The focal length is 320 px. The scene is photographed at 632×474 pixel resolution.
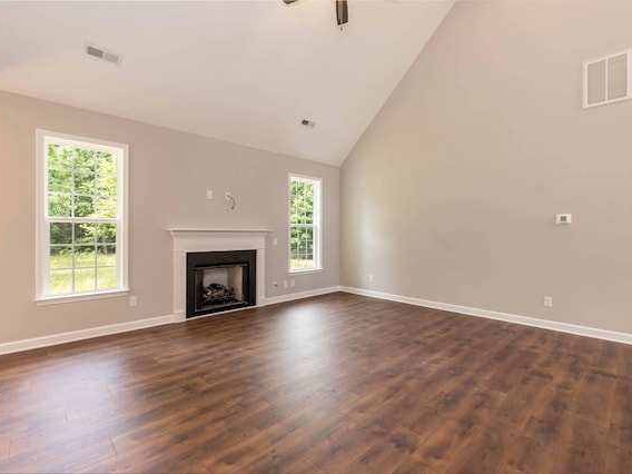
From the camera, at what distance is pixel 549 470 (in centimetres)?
169

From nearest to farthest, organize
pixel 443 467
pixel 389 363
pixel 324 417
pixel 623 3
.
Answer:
1. pixel 443 467
2. pixel 324 417
3. pixel 389 363
4. pixel 623 3

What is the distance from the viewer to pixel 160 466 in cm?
167

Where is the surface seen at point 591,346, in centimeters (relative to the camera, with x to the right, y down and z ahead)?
(295, 118, 348)

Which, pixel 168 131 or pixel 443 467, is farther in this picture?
pixel 168 131

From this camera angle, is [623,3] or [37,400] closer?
[37,400]

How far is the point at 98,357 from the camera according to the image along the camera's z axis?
9.84 ft

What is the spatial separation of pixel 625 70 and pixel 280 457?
502 centimetres

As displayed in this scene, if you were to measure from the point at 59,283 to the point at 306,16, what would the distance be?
3.70 m

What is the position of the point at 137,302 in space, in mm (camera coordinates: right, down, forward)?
(-2204, 803, 3946)

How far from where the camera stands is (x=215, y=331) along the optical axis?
3929 mm

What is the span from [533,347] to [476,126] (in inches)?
119

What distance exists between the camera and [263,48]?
3808 mm

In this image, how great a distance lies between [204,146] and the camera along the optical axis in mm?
4565

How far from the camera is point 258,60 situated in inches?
154

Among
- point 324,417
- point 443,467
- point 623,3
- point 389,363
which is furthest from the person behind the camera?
point 623,3

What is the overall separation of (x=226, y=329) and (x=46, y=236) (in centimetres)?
276

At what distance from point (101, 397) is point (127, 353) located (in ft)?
2.94

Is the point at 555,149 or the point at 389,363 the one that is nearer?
the point at 389,363

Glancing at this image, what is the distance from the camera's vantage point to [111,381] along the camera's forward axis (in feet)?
8.40

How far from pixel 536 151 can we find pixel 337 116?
292cm

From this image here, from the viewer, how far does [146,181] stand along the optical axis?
401 centimetres

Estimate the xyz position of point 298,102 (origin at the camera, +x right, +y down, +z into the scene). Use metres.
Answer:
(-0.26, -1.99, 4.78)
